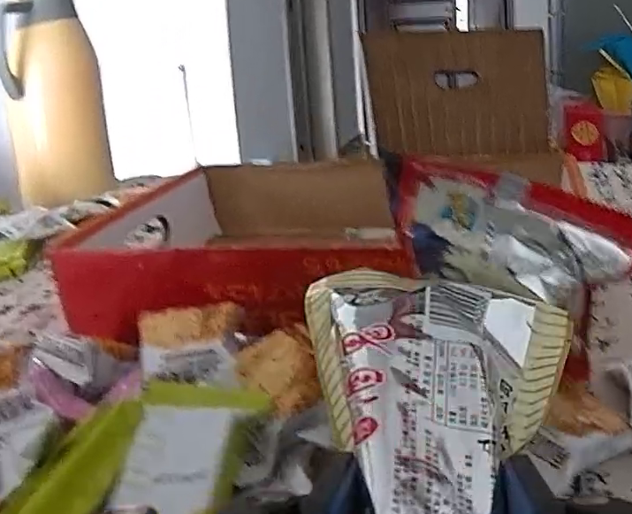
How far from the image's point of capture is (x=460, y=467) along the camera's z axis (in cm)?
11.4

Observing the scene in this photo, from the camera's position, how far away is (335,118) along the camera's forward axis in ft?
14.735

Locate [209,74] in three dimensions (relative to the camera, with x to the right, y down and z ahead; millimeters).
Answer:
(-514, -851, 2993)

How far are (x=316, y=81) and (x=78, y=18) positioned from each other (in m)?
3.505

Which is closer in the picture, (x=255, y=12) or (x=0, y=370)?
(x=0, y=370)

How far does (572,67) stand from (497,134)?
1.925 m

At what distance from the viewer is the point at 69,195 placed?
833mm

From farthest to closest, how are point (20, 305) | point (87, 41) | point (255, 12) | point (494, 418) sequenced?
point (255, 12) > point (87, 41) > point (20, 305) > point (494, 418)

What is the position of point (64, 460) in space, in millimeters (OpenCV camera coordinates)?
(-106, 80, 248)

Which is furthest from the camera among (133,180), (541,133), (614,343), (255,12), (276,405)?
(255,12)

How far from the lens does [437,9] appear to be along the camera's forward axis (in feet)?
15.370

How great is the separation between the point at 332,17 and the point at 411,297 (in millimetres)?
4508

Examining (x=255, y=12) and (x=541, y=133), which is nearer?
(x=541, y=133)

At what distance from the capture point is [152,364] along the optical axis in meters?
0.309

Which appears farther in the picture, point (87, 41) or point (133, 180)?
point (133, 180)

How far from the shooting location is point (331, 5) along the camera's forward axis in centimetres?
434.7

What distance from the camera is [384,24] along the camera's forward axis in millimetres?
4821

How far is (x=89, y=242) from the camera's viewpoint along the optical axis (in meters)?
0.444

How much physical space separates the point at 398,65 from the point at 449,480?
1.306 meters

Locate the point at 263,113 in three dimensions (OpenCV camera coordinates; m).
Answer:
(-0.284, -0.743, 3.378)

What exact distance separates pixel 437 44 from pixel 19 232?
991 millimetres

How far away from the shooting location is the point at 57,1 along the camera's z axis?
78.7cm

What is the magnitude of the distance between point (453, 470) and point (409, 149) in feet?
4.155
